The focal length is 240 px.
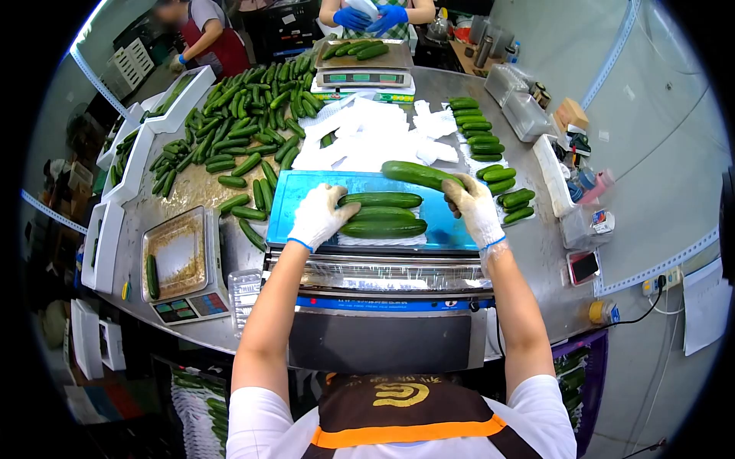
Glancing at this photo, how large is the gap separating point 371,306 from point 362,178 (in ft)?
0.886

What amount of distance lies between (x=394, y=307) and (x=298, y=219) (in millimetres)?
256

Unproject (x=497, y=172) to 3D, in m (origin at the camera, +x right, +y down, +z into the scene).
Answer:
(0.370, -0.177, 0.653)

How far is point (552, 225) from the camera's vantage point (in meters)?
0.678

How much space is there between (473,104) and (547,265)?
2.162 ft

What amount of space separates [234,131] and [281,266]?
666mm

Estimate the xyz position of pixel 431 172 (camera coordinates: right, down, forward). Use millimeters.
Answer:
(83, -90, 358)

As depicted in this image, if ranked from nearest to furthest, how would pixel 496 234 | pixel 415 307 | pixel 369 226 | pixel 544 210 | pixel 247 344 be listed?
1. pixel 247 344
2. pixel 496 234
3. pixel 369 226
4. pixel 415 307
5. pixel 544 210

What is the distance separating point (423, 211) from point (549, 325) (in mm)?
562

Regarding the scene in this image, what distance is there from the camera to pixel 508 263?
33.1cm

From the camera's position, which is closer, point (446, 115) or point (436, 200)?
point (436, 200)

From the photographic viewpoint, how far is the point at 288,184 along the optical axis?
0.485m

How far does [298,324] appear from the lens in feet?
1.452

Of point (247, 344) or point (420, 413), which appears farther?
point (247, 344)

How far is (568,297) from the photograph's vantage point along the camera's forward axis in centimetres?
57.7

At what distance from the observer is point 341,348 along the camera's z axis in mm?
433

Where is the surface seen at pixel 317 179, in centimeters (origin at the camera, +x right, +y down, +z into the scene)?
(-13.3, -10.7, 49.1)

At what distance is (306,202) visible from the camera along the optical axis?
0.388 m

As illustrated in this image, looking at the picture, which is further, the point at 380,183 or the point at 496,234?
the point at 380,183

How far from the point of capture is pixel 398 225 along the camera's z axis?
0.420 metres

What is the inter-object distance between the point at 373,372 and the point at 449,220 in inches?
14.06

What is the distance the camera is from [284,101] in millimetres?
772

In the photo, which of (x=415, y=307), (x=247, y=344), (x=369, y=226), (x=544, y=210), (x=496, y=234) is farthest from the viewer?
(x=544, y=210)
